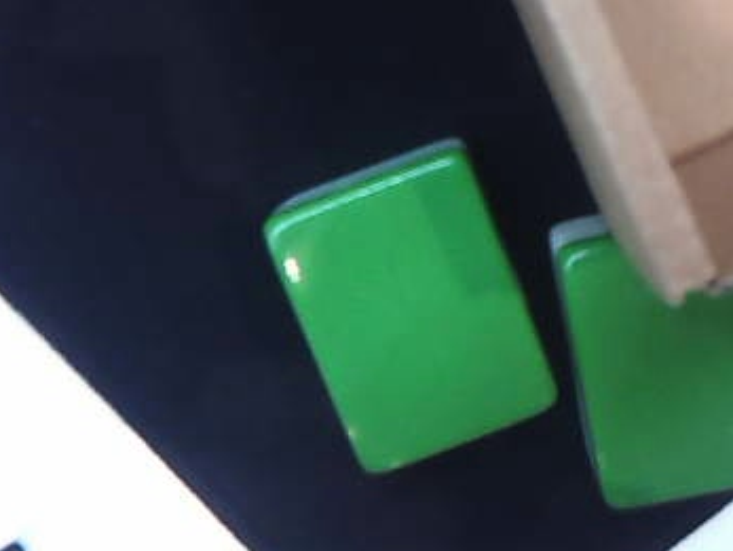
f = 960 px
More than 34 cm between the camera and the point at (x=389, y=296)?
no
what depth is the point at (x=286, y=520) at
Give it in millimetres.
Roughly 183 mm.
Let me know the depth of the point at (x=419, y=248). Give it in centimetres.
Looks like 14.4 cm.
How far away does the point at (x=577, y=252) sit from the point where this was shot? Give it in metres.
The camera is 0.143 m from the point at (x=577, y=252).
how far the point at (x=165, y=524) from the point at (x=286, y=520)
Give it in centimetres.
The distance is about 2.2 cm.
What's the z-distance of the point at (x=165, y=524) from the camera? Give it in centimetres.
Roughly 18.6 cm from the viewpoint.
